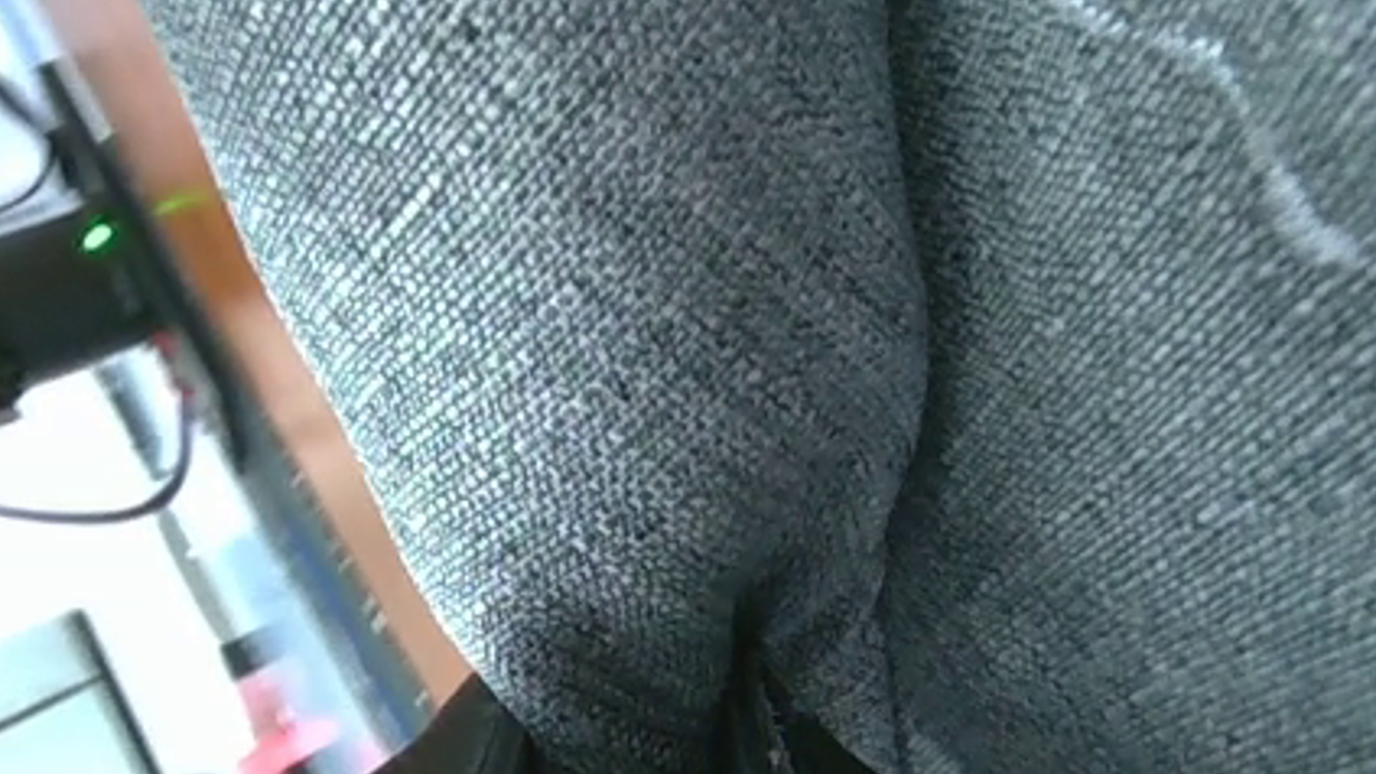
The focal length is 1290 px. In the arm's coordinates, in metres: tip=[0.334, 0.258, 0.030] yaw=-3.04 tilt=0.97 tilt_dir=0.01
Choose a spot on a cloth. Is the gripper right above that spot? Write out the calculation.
Cloth: at (990, 213)
Spot straight below the gripper: (760, 595)
Error right in the picture ≈ 0.020 m
Error up in the picture ≈ 0.064 m
Picture right, in the arm's axes = (cos(yaw), sin(yaw)) = (cos(-3.04), sin(-3.04)) = (-0.995, -0.101)
Picture up, in the arm's axes = (-sin(yaw), cos(yaw)) = (0.101, -0.995)
Move = error right × picture right + error up × picture up = 0.020 × (-0.995, -0.101) + 0.064 × (0.101, -0.995) = (-0.013, -0.066) m
Target = tip + move = (0.334, 0.258) + (-0.013, -0.066) = (0.321, 0.192) m
Distance to move = √((-0.013)² + (-0.066)²) = 0.067 m
Lined up (within 0.02 m)? 0.067 ≥ 0.02, so no
